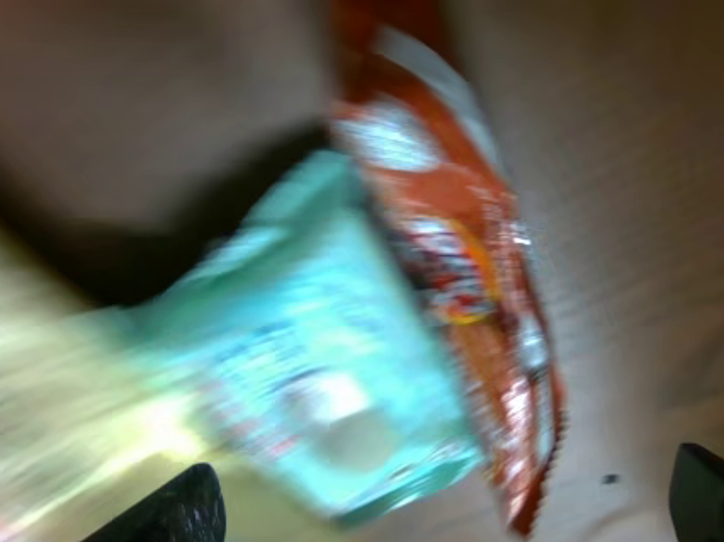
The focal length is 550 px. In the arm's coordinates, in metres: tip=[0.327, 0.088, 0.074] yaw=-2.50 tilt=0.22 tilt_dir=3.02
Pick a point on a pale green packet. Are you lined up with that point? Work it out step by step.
Pale green packet: at (289, 325)
Where the gripper would land: (396, 301)
Error right in the image: about -0.027 m
Error up in the image: about 0.002 m
Image right, in the arm's axes = (cos(yaw), sin(yaw)) = (cos(-2.50), sin(-2.50)) = (-0.801, -0.598)
Image up, in the arm's axes = (-sin(yaw), cos(yaw)) = (0.598, -0.801)
Move = error right * image right + error up * image up = -0.027 * (-0.801, -0.598) + 0.002 * (0.598, -0.801) = (0.023, 0.015) m
New position = tip + move = (0.327, 0.088) + (0.023, 0.015) = (0.350, 0.103) m
Length of the move = sqrt(0.023^2 + 0.015^2) = 0.027 m
Lined up (within 0.02 m)? 0.027 >= 0.02, so no
